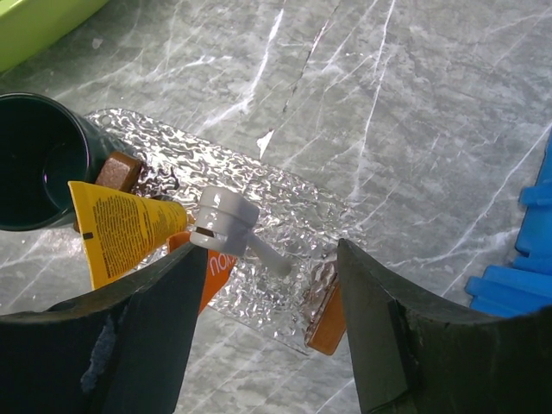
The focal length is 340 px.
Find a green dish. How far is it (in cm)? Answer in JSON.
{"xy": [33, 23], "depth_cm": 25.2}
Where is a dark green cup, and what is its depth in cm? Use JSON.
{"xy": [50, 147], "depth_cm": 27.7}
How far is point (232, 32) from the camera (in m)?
0.309
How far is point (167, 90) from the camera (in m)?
0.306
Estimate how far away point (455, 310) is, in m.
0.075
